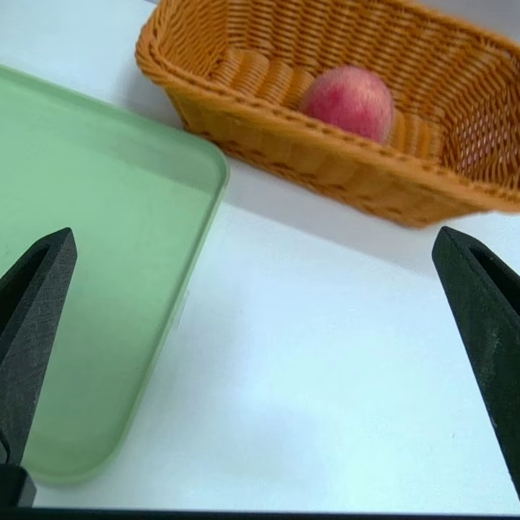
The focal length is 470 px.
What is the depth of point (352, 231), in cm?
37.7
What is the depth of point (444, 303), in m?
0.357
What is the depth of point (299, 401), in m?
0.302
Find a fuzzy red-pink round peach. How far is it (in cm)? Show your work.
Pixel: (348, 96)
Edges: (312, 84), (392, 113)
Apparent size = √((392 − 312)² + (113 − 84)²) = 85 px
True size ≈ 6.3 cm
Depth = focal length × true size / apparent size = 470 × 6.3 / 85 = 34.8 cm
